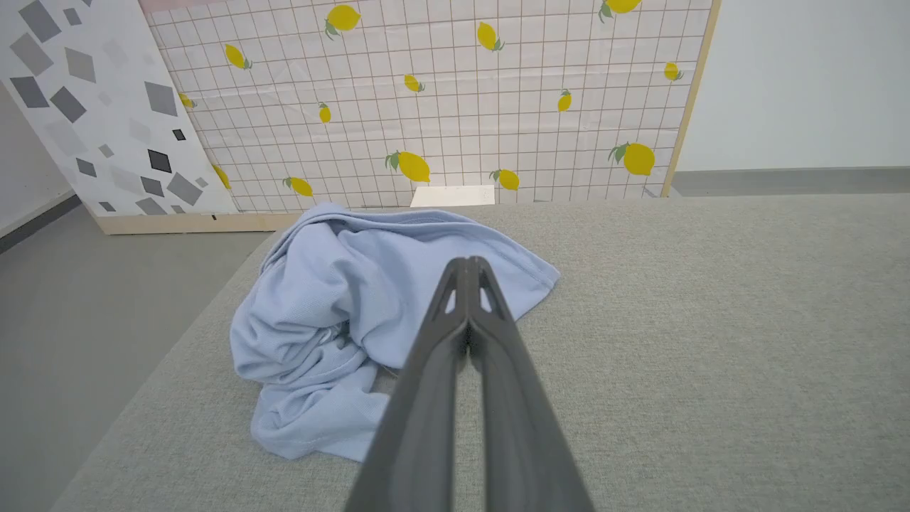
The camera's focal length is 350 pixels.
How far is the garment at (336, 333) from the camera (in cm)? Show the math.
Real size ~ 19.5 cm
Edges: (255, 406), (466, 218)
Size in pixels = sqrt((466 - 255)**2 + (406 - 218)**2) = 283 px
Distance from the camera = focal length * real size / size in pixels = 350 * 19.5 / 283 = 24.1 cm
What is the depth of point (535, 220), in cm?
39.4
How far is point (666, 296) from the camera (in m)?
0.281
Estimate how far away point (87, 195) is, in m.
1.024
